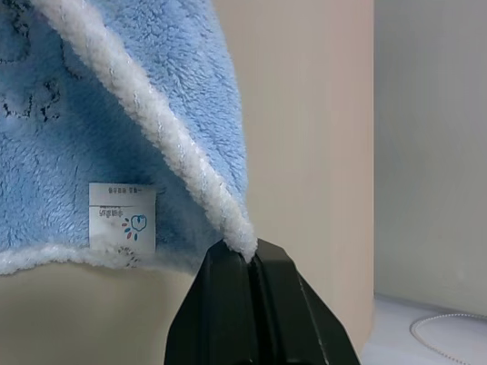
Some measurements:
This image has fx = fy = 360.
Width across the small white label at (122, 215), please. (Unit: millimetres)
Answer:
20 millimetres
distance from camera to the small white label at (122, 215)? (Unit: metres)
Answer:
0.114 metres
